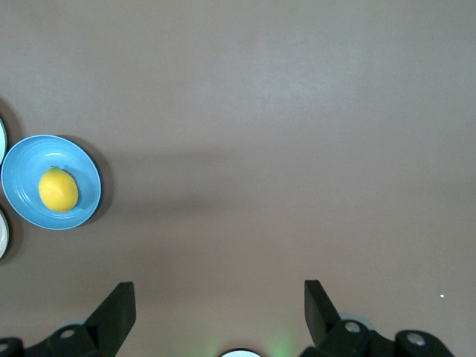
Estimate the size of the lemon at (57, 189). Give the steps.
True size ≈ 8.1 cm
Opposite edges: (43, 175), (74, 206)
Apparent size = √((74 - 43)² + (206 - 175)²) = 44 px
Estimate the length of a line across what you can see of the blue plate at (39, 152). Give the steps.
True size ≈ 19.9 cm
Opposite edges: (14, 145), (87, 219)
Apparent size = √((87 - 14)² + (219 - 145)²) = 104 px
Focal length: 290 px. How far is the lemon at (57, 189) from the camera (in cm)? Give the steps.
Depth = focal length · true size / apparent size = 290 · 8.1 / 44 = 53.4 cm
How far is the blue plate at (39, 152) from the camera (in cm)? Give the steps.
Depth = focal length · true size / apparent size = 290 · 19.9 / 104 = 55.5 cm
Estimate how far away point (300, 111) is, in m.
0.571
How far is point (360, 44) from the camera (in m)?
0.543
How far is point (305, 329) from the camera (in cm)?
68.9
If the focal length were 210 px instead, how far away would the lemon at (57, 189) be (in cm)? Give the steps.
Depth = focal length · true size / apparent size = 210 · 8.1 / 44 = 38.7 cm
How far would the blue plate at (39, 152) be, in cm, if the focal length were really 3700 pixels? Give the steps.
Depth = focal length · true size / apparent size = 3700 · 19.9 / 104 = 708.0 cm
